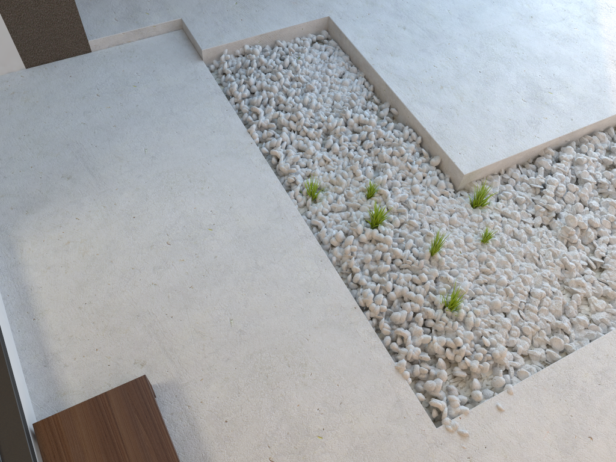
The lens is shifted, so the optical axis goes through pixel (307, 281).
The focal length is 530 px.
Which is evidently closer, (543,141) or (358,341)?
(358,341)

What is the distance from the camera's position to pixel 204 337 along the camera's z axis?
1.87 meters

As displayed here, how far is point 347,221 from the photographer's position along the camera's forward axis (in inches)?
86.3

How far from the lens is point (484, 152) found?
233 cm

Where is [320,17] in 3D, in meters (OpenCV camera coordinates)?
(0.06, -1.36, 2.75)

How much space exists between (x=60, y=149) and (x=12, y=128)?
0.83 ft

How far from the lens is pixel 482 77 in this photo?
102 inches

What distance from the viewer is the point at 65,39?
8.16 ft

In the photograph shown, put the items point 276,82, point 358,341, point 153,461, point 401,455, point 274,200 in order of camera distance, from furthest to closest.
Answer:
1. point 276,82
2. point 274,200
3. point 358,341
4. point 401,455
5. point 153,461

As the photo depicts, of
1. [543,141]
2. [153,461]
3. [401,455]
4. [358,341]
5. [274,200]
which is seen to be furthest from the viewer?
[543,141]

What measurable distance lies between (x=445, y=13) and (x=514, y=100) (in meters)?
0.70

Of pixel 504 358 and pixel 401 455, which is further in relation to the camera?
pixel 504 358

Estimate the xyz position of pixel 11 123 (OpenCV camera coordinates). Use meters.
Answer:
(-1.30, -0.69, 2.33)

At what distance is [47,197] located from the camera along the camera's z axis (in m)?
2.14

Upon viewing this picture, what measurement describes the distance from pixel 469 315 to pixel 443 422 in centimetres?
42

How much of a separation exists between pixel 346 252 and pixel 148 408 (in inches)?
36.7

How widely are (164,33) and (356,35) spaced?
976 mm

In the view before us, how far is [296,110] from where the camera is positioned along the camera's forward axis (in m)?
2.48

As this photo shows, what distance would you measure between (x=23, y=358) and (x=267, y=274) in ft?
2.92

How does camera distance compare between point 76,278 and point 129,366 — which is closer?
point 129,366

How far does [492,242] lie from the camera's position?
2.19 m

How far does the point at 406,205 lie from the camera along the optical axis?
226cm

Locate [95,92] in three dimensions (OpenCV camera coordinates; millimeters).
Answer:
(-981, -874, 2458)
